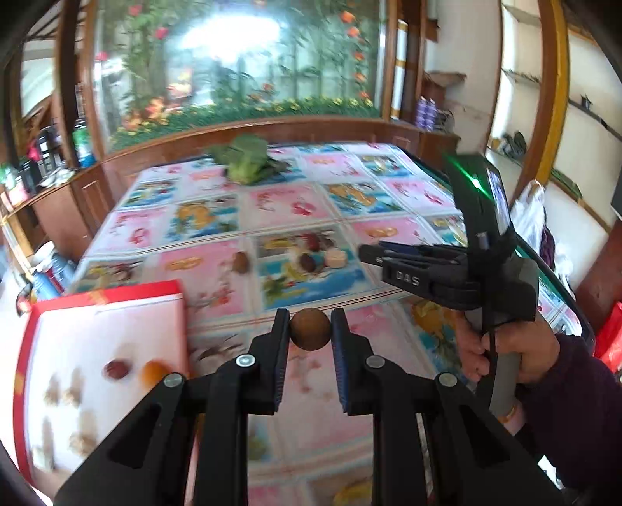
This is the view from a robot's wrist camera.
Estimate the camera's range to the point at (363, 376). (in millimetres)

74 millimetres

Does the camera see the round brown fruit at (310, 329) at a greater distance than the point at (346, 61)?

no

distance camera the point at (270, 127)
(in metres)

1.131 metres

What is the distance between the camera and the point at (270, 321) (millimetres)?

231 millimetres

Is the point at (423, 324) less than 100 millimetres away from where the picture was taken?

no

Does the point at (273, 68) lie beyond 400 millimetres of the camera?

yes

